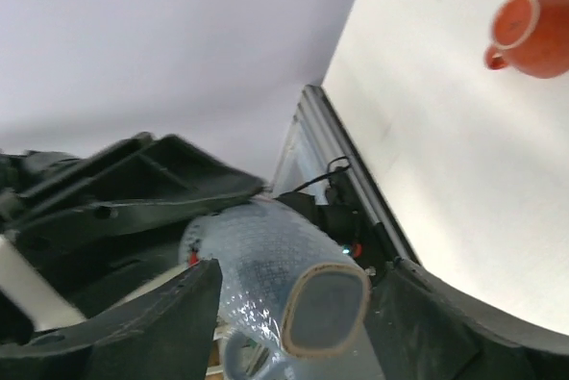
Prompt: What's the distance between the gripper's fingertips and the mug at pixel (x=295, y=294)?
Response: 1.2 centimeters

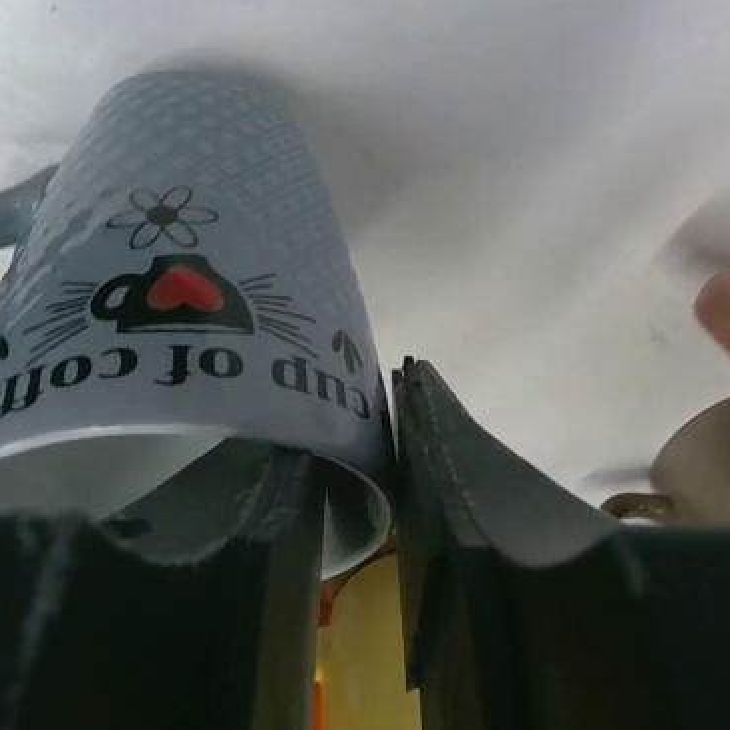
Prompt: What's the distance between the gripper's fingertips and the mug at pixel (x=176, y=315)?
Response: 5.3 centimeters

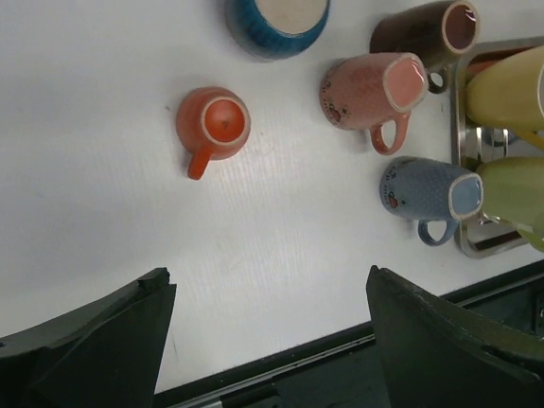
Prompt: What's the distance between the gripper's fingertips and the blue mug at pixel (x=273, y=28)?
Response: 21.8 centimeters

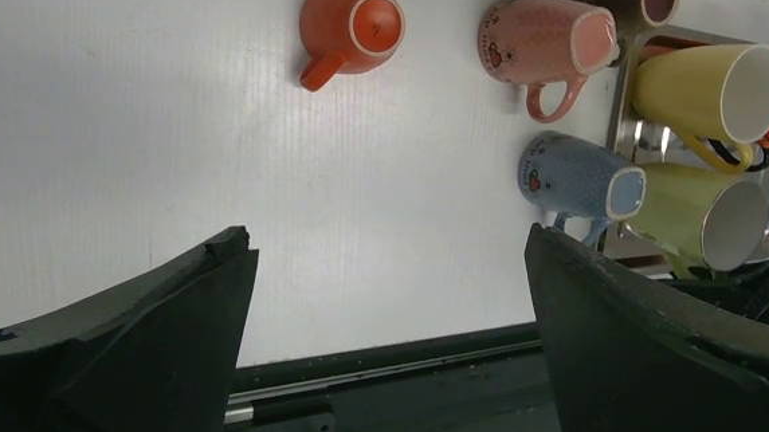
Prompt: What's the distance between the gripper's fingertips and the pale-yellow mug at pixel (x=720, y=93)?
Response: 37.8 centimeters

